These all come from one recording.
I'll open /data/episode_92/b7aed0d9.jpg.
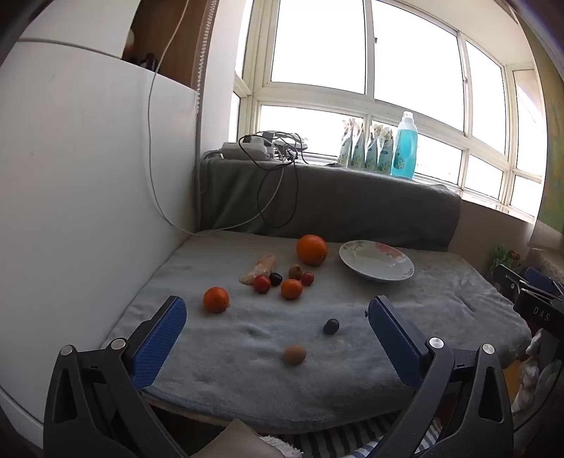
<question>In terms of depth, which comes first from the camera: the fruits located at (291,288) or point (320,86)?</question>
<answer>The fruits located at (291,288).</answer>
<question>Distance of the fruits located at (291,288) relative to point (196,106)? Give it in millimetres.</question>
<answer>493 millimeters.</answer>
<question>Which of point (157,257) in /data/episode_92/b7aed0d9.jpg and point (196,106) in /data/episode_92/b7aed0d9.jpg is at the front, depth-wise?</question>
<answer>Point (157,257) in /data/episode_92/b7aed0d9.jpg.</answer>
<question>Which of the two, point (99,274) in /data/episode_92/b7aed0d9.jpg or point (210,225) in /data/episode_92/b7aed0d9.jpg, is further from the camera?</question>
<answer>Point (210,225) in /data/episode_92/b7aed0d9.jpg.</answer>
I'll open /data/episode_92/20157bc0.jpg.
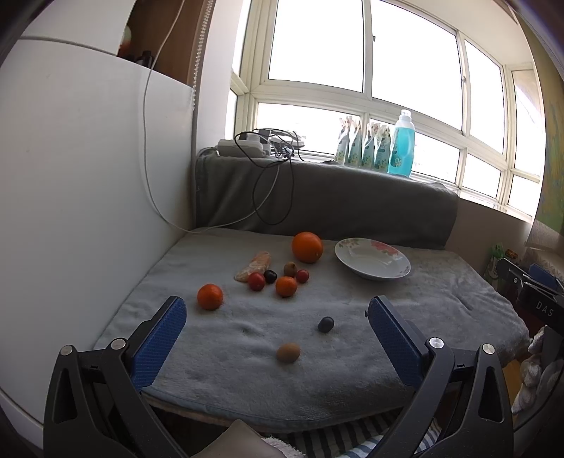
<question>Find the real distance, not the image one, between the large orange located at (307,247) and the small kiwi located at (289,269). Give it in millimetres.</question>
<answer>63 millimeters.</answer>
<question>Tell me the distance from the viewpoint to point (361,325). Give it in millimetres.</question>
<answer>288 millimeters.</answer>
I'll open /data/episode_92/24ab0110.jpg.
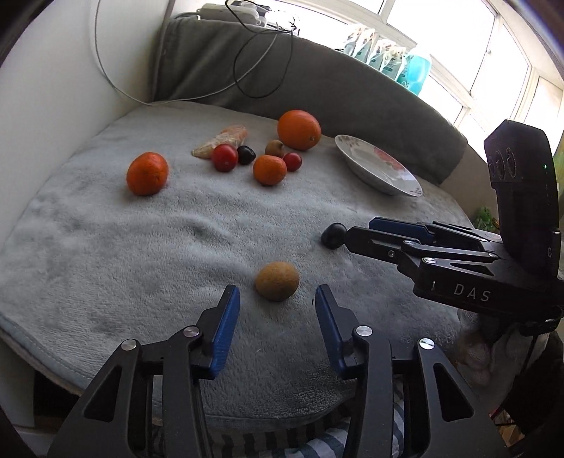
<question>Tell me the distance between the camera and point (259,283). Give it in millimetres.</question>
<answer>131 millimeters.</answer>
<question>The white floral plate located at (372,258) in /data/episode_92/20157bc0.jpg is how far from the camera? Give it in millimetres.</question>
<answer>480 millimeters.</answer>
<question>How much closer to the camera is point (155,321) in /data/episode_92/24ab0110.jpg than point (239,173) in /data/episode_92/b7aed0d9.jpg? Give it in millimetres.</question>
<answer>437 millimeters.</answer>
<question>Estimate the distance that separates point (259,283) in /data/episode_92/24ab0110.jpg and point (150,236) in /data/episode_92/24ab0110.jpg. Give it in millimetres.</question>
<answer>84 millimeters.</answer>
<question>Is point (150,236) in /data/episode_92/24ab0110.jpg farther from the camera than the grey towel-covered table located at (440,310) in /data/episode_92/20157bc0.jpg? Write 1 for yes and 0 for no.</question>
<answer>0</answer>
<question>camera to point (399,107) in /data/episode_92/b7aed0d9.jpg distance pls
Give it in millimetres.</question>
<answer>1056 millimeters.</answer>
